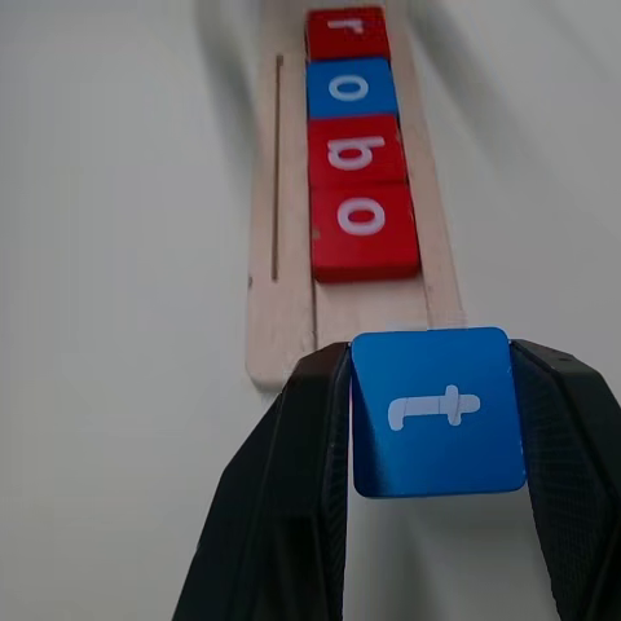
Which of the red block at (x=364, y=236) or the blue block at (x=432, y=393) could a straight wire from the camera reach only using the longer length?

the red block

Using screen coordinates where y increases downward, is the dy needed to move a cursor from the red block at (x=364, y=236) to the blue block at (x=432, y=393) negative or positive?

positive

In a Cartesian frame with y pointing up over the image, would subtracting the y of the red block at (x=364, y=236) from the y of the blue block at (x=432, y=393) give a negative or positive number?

negative

